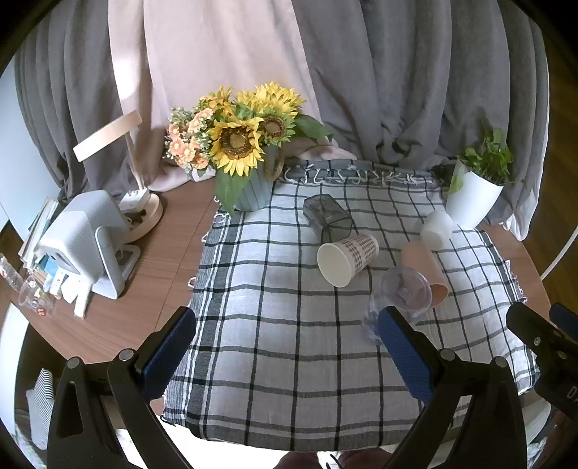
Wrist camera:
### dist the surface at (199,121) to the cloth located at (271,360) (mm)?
372 mm

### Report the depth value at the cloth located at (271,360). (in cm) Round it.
28 cm

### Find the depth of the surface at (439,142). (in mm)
499 mm

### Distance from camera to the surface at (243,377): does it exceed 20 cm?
yes

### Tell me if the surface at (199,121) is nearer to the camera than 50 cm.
yes

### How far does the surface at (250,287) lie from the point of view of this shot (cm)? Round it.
36 cm

